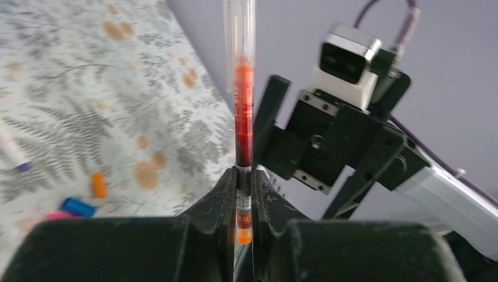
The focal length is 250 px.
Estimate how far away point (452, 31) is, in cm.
52.7
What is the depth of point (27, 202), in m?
0.25
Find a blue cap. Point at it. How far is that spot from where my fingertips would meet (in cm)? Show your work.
Where the fingertips would meet: pixel (246, 175), depth ~ 14.9 cm
Blue cap: pixel (75, 207), depth ~ 27.0 cm
Forward = object depth - fingertip depth = 27.0 - 14.9 = 12.1 cm
Right of the fingertips ~ -18.7 cm
Down from the fingertips ~ 5.0 cm
Straight-line distance = sqrt(forward**2 + right**2 + down**2) = sqrt(12.1**2 + (-18.7)**2 + 5.0**2) = 22.8 cm
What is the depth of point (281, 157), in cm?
26.9
